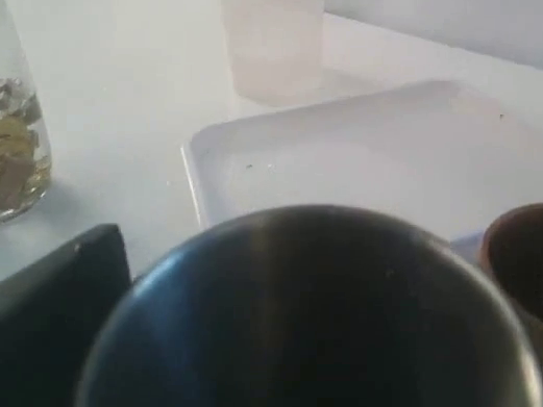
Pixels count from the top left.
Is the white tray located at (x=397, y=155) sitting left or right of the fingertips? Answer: right
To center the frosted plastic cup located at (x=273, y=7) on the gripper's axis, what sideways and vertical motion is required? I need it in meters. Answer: 0.046 left and 0.029 up
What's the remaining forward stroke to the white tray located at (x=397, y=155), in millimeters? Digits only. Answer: 243
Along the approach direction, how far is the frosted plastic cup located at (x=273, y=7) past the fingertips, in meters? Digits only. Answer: 0.335
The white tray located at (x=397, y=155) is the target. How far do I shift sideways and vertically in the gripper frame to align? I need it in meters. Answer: 0.049 right and 0.065 down
